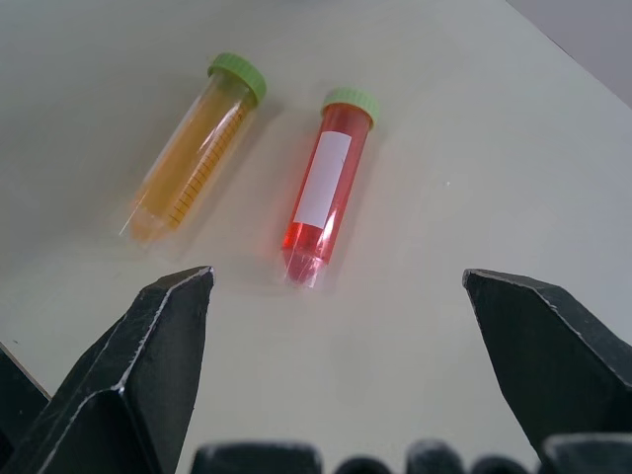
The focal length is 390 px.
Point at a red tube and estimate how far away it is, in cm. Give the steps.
Position in the image: (314, 226)
Opposite edges: (296, 282), (351, 106)
Size in pixels = sqrt((351 - 296)^2 + (282 - 106)^2) = 184 px
Real size ≈ 10.9 cm
Distance = focal length * real size / size in pixels = 390 * 10.9 / 184 = 23.1 cm
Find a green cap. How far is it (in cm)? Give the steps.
Position in the image: (231, 63)
Opposite edges: (214, 59), (265, 89)
Size in pixels = sqrt((265 - 214)^2 + (89 - 59)^2) = 59 px
Real size ≈ 3.4 cm
Distance = focal length * real size / size in pixels = 390 * 3.4 / 59 = 22.5 cm
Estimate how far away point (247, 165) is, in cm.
24.2
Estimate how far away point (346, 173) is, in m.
0.228
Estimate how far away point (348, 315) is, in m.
0.229
